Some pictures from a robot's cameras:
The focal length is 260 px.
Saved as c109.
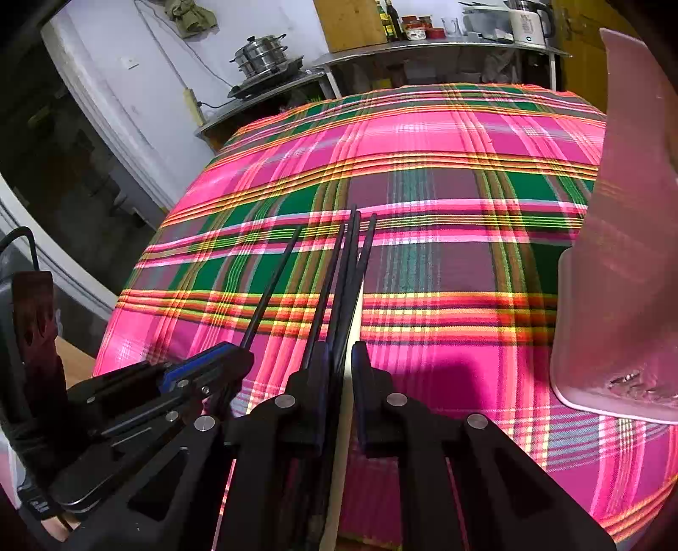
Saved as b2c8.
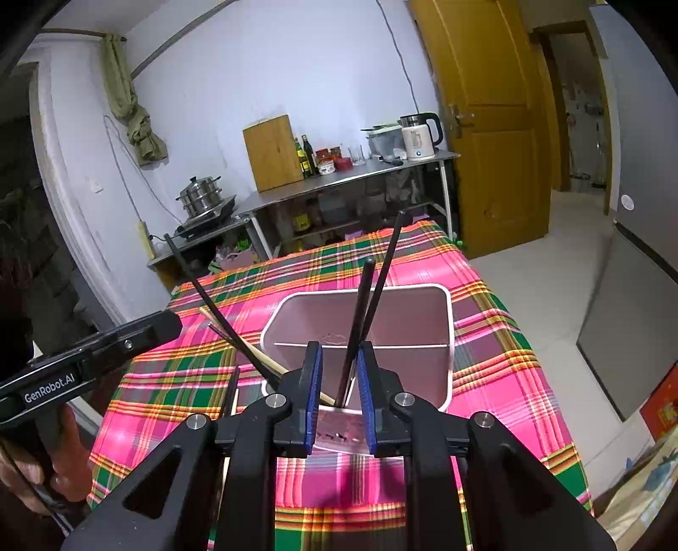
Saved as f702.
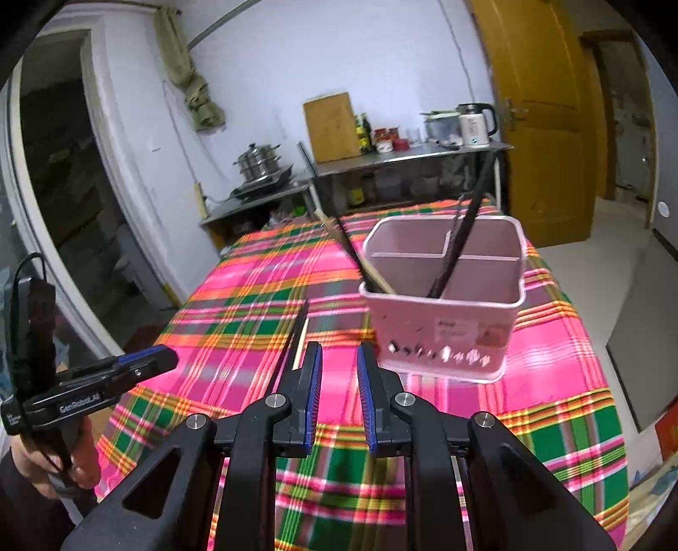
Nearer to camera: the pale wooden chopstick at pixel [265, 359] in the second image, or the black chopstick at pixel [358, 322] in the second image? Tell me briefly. That's the black chopstick.
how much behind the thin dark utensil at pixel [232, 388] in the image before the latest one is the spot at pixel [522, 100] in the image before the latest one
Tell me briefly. Close to 62.6 cm.
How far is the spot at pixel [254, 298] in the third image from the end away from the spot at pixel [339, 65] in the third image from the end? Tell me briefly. Roughly 124.8 cm.
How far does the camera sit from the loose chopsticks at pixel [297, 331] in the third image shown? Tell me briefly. Its depth is about 37.6 cm.
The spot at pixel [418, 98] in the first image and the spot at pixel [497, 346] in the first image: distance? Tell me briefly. They're about 36.0 cm apart.
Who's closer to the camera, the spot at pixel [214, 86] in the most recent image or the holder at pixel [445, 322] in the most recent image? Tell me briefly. The holder at pixel [445, 322] in the most recent image is nearer the lens.
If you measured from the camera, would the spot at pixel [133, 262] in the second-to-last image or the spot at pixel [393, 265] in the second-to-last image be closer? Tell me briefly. The spot at pixel [393, 265] in the second-to-last image sits closer.
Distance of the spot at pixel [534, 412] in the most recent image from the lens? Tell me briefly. Its depth is about 17.6 cm.
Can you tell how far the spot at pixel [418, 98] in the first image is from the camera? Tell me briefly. About 29.8 cm from the camera.
